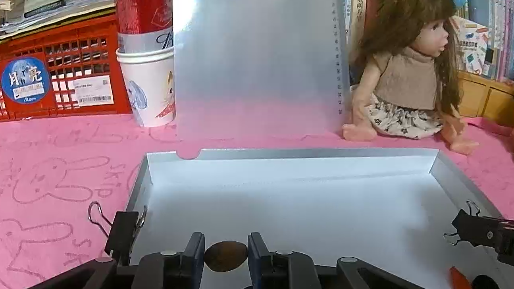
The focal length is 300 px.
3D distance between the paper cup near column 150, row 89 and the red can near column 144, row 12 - 9.3 centimetres
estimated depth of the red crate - 37.4 centimetres
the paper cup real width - 5.8 centimetres
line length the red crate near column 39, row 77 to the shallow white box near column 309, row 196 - 41.4 centimetres
